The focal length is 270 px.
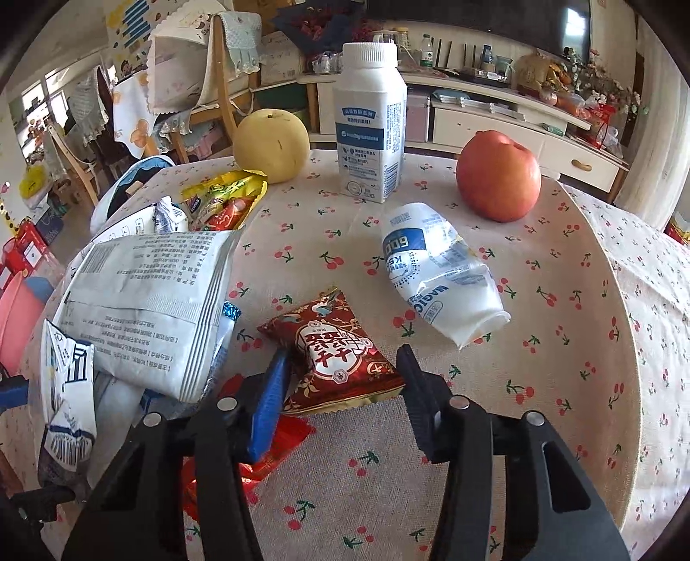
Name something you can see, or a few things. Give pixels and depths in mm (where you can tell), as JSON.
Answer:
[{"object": "crushed white bottle", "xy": [440, 271], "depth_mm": 143}, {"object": "cherry-print tablecloth", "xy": [561, 345], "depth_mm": 122}, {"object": "red apple", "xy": [498, 174], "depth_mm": 165}, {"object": "yellow pear", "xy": [272, 144], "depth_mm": 212}, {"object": "carton", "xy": [69, 380]}, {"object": "red snack packet", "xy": [332, 350], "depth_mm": 108}]

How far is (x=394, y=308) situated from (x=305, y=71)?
1.419 m

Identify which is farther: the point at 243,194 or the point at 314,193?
the point at 314,193

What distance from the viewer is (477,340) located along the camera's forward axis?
0.134 m

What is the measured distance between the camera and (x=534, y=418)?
0.060 meters

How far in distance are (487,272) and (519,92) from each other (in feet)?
4.521

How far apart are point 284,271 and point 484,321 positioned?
0.416ft

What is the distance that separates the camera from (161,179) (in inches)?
12.91

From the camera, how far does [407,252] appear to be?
0.485 feet

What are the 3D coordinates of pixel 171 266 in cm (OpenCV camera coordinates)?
(-9.1, -1.0, 11.6)

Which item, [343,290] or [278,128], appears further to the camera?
[278,128]

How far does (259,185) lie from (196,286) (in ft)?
0.305

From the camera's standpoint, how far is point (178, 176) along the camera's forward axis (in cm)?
31.8

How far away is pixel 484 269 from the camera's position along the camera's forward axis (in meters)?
0.141

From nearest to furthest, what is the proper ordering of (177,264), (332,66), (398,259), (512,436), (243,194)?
(512,436) < (177,264) < (398,259) < (243,194) < (332,66)

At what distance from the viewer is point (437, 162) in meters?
0.257

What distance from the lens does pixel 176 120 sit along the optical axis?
95.8 cm

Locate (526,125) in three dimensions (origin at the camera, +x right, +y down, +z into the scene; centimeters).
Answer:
(81.4, -72.6, 83.5)
